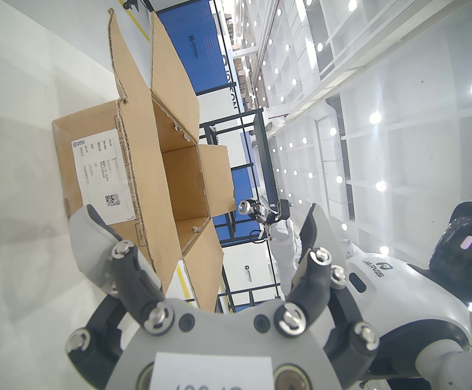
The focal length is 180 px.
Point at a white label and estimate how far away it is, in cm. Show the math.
Position in the image: (100, 170)
Endpoints: (93, 134), (112, 223)
Size in the image = √((112 − 93)² + (223 − 134)²) = 91 px
Physical size ≈ 12.7 cm
Distance from the camera = focal length × physical size / size in the image = 180 × 12.7 / 91 = 25.1 cm
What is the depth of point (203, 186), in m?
0.54
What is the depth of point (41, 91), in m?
0.23
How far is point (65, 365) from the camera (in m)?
0.18
